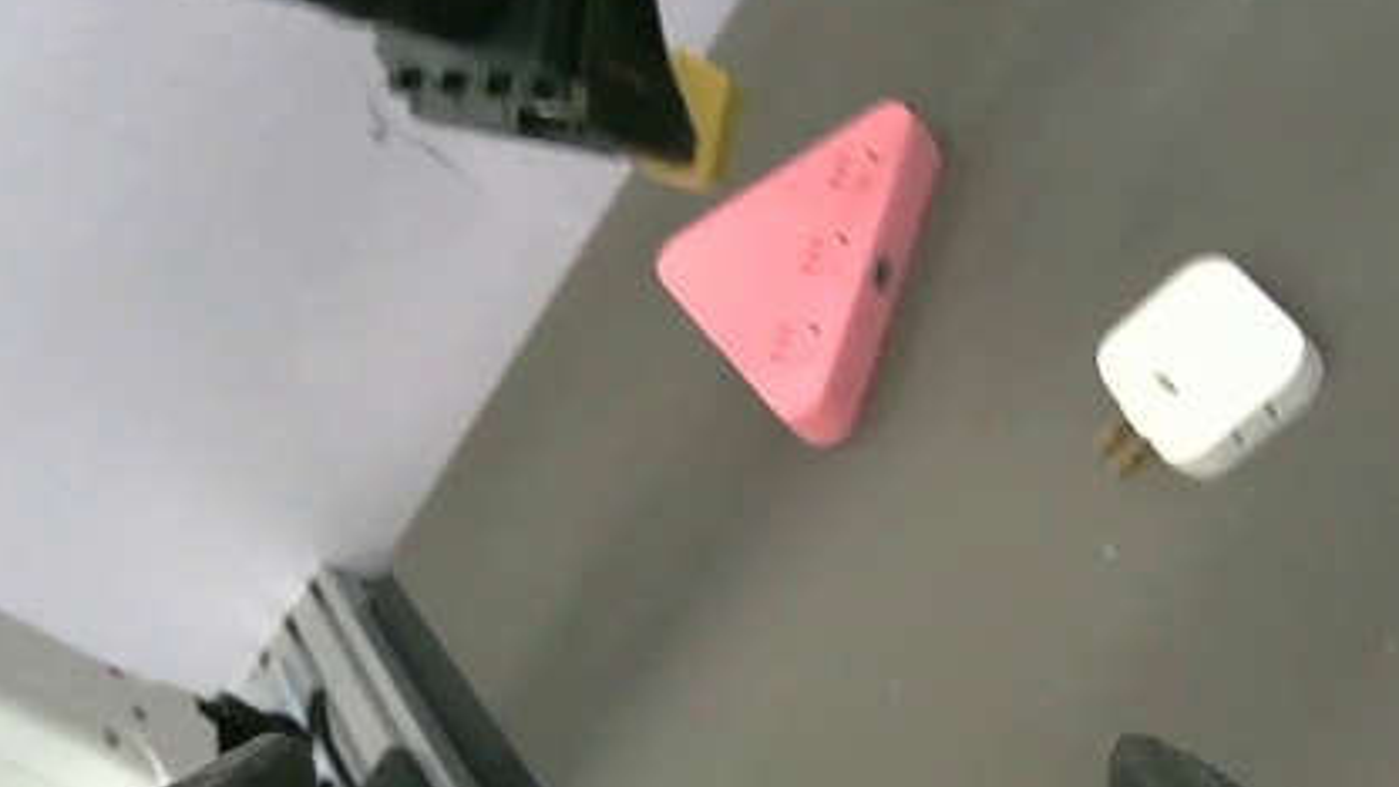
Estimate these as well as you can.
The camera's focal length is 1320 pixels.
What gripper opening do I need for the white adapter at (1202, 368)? 72 millimetres wide.
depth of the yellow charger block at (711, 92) Depth: 472 millimetres.
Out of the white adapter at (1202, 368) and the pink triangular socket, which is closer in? The white adapter is closer to the camera.
